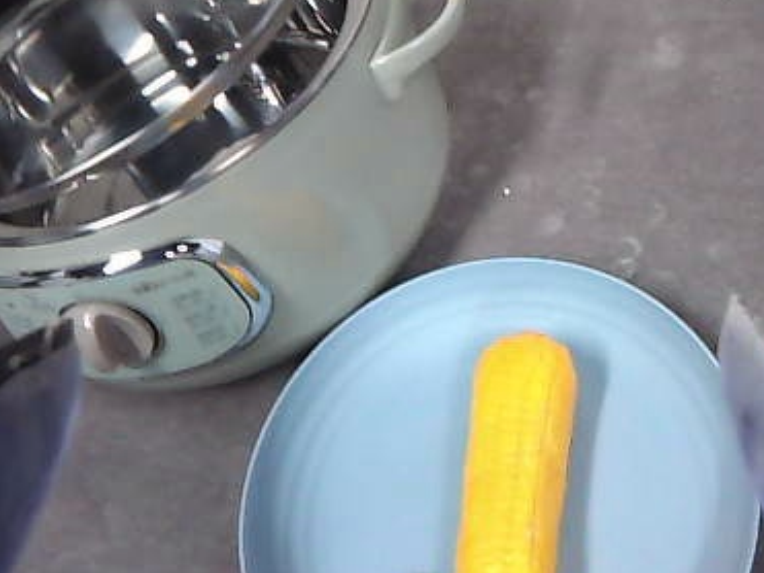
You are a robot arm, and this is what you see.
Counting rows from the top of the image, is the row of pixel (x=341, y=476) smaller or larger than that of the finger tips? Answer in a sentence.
The row number is larger for pixel (x=341, y=476).
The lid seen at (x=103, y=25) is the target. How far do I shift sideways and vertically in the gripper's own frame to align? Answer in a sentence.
To line the gripper up with the lid seen at (x=103, y=25) in its own frame, it should move 165 mm to the left and 40 mm down.
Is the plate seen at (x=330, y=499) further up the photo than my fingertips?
No.
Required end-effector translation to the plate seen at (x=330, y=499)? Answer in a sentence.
The three-part move needed to put the fingertips on the plate seen at (x=330, y=499) is 32 mm to the left, 198 mm down and 196 mm forward.
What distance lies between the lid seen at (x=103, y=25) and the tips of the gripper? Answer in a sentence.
Right now, the lid seen at (x=103, y=25) is 421 mm from the gripper tips.
